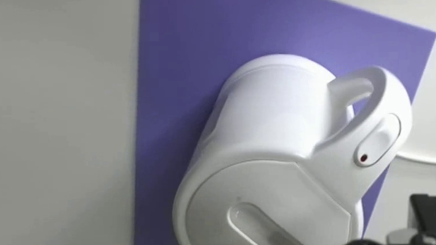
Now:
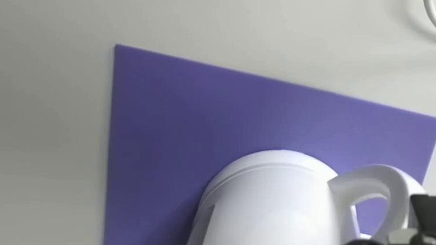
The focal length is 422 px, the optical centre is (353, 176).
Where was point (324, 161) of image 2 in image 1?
[324, 65]
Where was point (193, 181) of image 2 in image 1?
[211, 79]
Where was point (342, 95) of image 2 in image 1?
[344, 5]
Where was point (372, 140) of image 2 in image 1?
[371, 49]
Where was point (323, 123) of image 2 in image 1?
[326, 31]
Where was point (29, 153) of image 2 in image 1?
[71, 46]
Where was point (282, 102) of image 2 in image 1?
[290, 9]
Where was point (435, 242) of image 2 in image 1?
on the gripper
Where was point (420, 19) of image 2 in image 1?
out of view
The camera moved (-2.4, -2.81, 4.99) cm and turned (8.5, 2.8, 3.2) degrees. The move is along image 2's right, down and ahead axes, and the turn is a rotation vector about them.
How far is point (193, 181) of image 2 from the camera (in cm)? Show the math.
Match in image 1: (211, 79)
Lens distortion: small
Without the rotation = (211, 79) rotated by (-8.5, -2.8, -3.2) degrees = (187, 151)
Parallax in y = 151 − 181 = -30 px
Pixels from centre = 151 − 176 = -25 px
Depth = (focal length × move down − pixels from centre × move ahead) ÷ parallax = (422 × (-2.81) − (-25) × 4.99) ÷ (-30) = (-1185.82 − (-124.75)) ÷ (-30) = -1061.07 ÷ (-30) = 35.4 cm
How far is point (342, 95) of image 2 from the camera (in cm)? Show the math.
Match in image 1: (344, 5)
Lens distortion: small
Without the rotation = (344, 5) rotated by (-8.5, -2.8, -3.2) degrees = (317, 75)
Parallax in x = 317 − 342 = -25 px
Pixels from centre = 317 − 353 = -36 px
Depth = (focal length × move right − pixels from centre × move ahead) ÷ parallax = (422 × (-2.4) − (-36) × 4.99) ÷ (-25) = (-1012.8 − (-179.64)) ÷ (-25) = -833.16 ÷ (-25) = 33.3 cm
